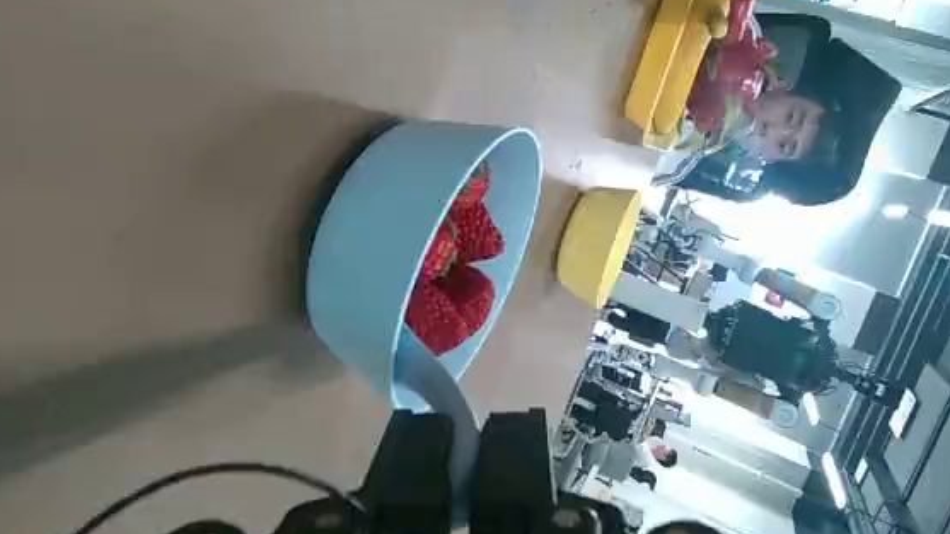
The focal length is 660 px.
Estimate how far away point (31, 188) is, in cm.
13.5
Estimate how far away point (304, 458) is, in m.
0.290
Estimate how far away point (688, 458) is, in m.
6.888
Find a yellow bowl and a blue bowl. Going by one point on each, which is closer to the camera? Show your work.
Yellow bowl: at (596, 243), depth ~ 57.2 cm
Blue bowl: at (391, 202), depth ~ 21.1 cm
Compare the depths: 21.1 < 57.2
Closer: blue bowl
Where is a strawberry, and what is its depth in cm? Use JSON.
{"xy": [478, 239], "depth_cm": 28.1}
